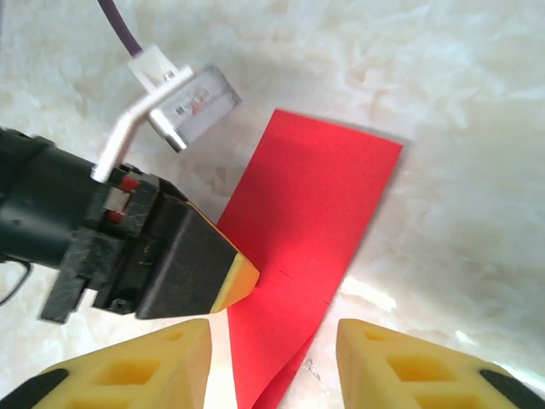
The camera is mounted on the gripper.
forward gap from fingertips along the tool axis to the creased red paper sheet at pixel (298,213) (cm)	12.2
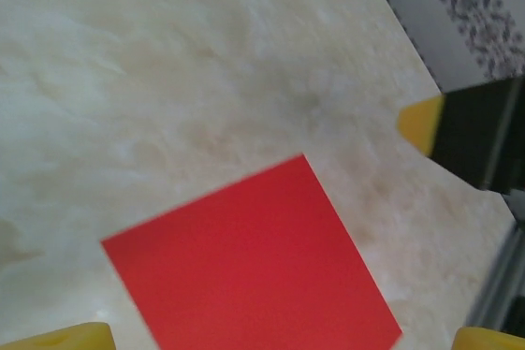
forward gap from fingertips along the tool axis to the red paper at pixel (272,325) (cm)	13.0
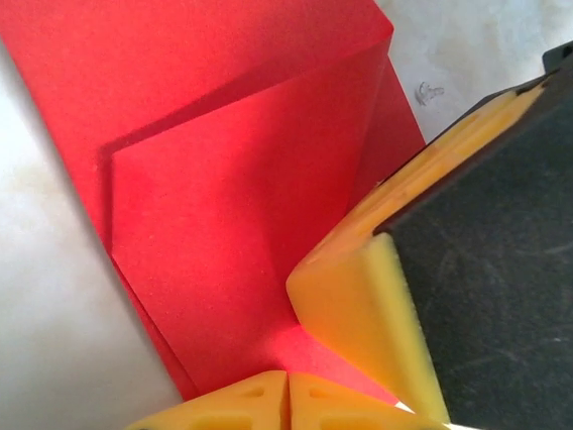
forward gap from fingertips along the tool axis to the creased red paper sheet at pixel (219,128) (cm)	2.3
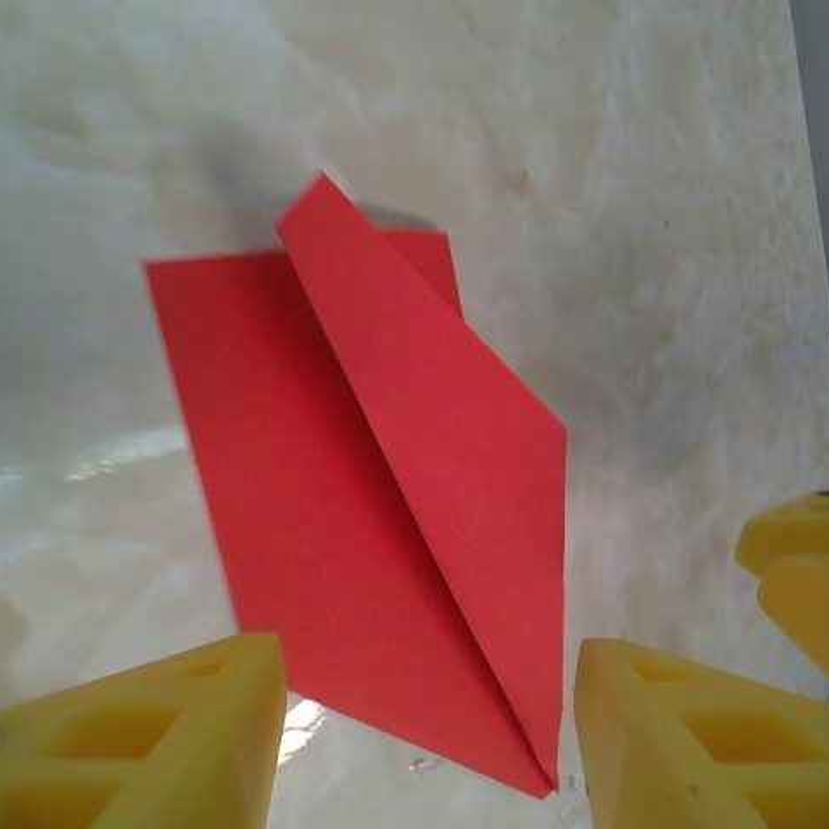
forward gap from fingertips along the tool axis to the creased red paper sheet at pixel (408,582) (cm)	8.4
